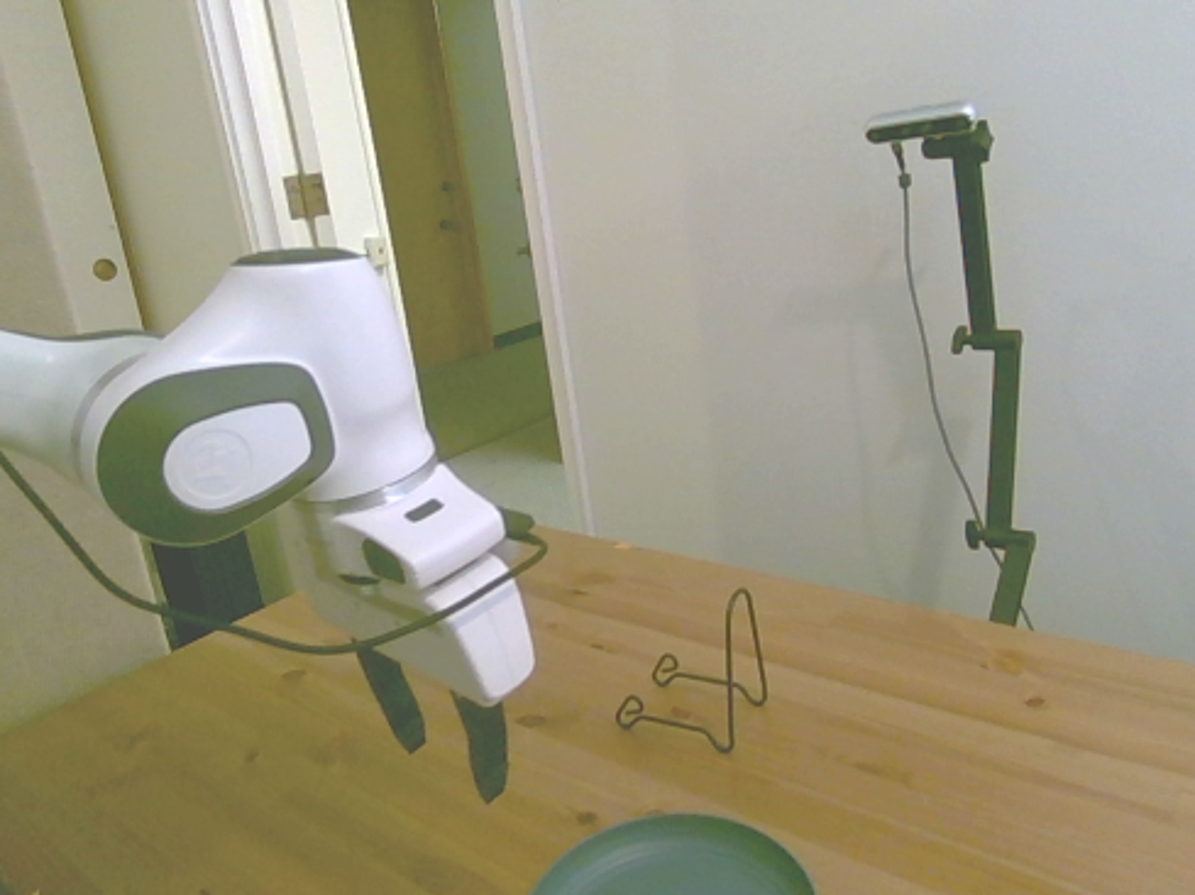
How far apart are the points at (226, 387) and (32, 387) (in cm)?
13.6
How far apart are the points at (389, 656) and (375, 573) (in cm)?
13.6
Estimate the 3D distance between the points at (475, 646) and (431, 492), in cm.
9.1
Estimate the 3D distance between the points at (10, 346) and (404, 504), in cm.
22.0
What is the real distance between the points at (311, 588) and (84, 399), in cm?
21.2
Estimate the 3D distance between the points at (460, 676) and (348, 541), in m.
0.099
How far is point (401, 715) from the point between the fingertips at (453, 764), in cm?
4.9
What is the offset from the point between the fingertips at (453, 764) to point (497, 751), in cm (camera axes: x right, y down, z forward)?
3.5, -2.4, -4.4
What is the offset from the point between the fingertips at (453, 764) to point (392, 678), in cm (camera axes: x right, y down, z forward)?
-4.2, -5.5, 0.6
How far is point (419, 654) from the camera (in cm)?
56.6
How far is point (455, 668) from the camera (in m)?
0.539
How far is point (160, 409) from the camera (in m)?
0.443
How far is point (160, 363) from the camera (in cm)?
46.6
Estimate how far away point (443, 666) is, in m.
0.549
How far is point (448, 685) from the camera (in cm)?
57.1
